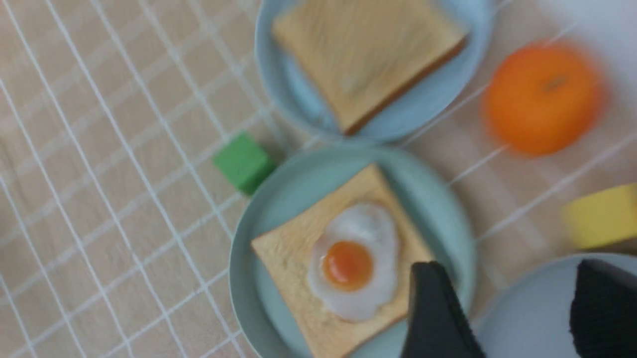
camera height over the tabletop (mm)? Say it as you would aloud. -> three hundred sixty-four millimetres
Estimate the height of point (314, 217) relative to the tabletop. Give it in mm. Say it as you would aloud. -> seventeen millimetres
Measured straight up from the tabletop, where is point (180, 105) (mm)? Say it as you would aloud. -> zero millimetres
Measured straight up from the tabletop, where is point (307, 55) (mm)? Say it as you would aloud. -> thirty-one millimetres
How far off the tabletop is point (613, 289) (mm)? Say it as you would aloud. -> two hundred fifty-five millimetres
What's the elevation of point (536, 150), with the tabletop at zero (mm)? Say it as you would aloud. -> thirty millimetres
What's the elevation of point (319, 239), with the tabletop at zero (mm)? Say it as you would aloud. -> eighteen millimetres
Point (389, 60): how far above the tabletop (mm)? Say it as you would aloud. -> twenty-eight millimetres
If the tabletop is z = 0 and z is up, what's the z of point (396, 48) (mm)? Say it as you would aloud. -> thirty millimetres
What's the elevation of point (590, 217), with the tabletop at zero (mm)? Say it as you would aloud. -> thirty millimetres
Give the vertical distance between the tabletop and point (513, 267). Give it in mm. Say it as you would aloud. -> zero millimetres
